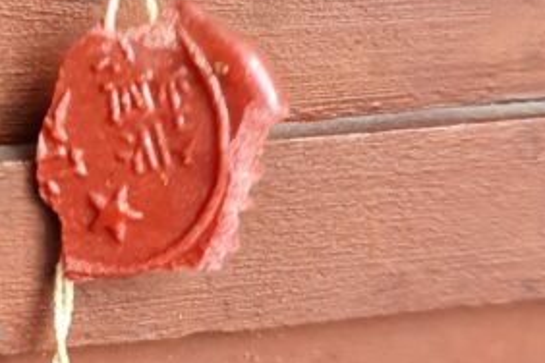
The range from the camera to the red wax seal is 23 centimetres.
The camera sees pixel (310, 27) at a depth of 24 centimetres.
The depth of pixel (315, 56) is 24 centimetres.
Pixel (493, 6) appears at a camera distance of 24 centimetres.
In this image, the depth of pixel (370, 62) is roughly 24 centimetres.
